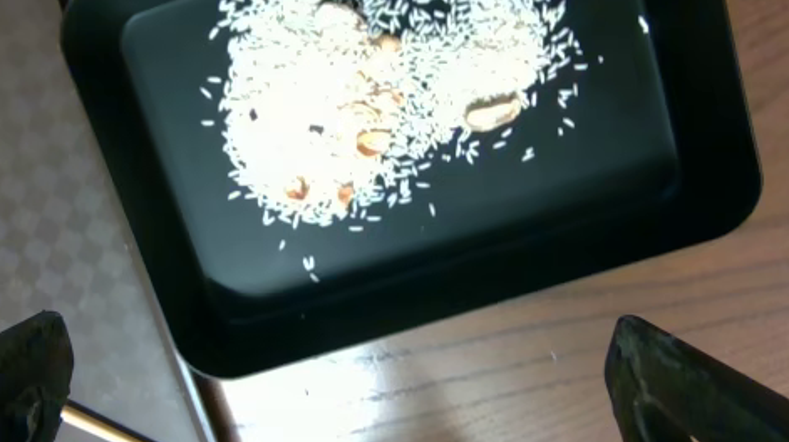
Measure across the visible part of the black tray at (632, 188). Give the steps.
Real span ≈ 27.4 cm
Edges: (117, 187), (724, 7)
Apparent span = √((724 − 117)² + (187 − 7)²) = 633 px
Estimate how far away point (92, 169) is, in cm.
27.5
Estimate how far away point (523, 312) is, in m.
0.287
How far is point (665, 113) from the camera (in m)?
0.268
